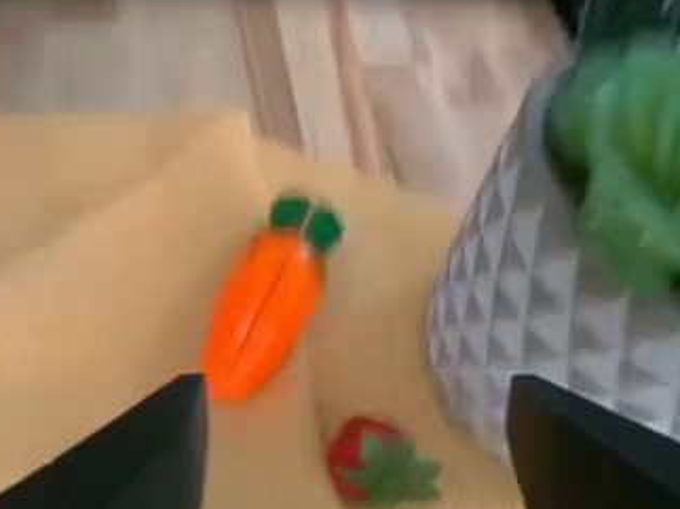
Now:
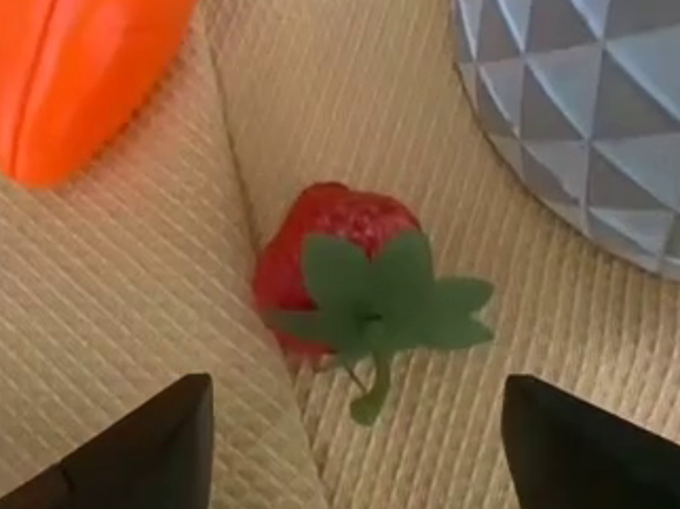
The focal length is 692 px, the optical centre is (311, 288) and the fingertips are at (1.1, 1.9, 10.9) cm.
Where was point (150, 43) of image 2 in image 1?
[284, 343]
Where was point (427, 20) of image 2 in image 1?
[411, 344]
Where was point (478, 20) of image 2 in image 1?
[437, 350]
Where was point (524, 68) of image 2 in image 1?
[458, 375]
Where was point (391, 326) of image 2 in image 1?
[394, 481]
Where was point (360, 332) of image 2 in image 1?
[379, 486]
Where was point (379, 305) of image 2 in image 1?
[389, 473]
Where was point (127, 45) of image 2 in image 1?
[275, 343]
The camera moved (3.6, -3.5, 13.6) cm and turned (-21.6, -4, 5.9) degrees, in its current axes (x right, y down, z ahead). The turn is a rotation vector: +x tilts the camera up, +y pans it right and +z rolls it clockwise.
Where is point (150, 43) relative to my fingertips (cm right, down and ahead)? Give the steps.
Match in image 1: (284, 343)
Lens distortion: small
Corrected for the turn = (284, 343) rotated by (21.6, 4, -5.9) degrees = (325, 76)
Shift in x = 325 - 150 = 175 px
Pixels from centre = 325 - 311 = 14 px
Depth = (focal length * move right - pixels from centre * move ahead) / shift = (692 * 3.6 - 14 * 13.6) / 175 = (2491.2 - 190.4) / 175 = 2300.8 / 175 = 13.1 cm
Right of the camera = (x - centre x) * depth / focal length = (150 - 311) * 13.1 / 692 = -3.0 cm
Down from the camera = (y - centre y) * depth / focal length = (43 - 288) * 13.1 / 692 = -4.6 cm
Offset = (right, down, depth) - fingertips = (-3.0, -4.6, 13.1) - (1.1, 1.9, 10.9) = (-4.1, -6.5, 2.2) cm
Would closing now pinch that exact spot? no
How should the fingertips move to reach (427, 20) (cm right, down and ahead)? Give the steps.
Match in image 1: (411, 344)
Lens distortion: too large to triangulate
Depth by eye ≈ 15.6 cm
Right of the camera = (x - centre x) * depth / focal length = (427 - 311) * 15.6 / 692 = 2.6 cm
Down from the camera = (y - centre y) * depth / focal length = (20 - 288) * 15.6 / 692 = -6.0 cm
Offset = (right, down, depth) - fingertips = (2.6, -6.0, 15.6) - (1.1, 1.9, 10.9) = (1.5, -7.9, 4.7) cm
Would closing now pinch that exact spot? no
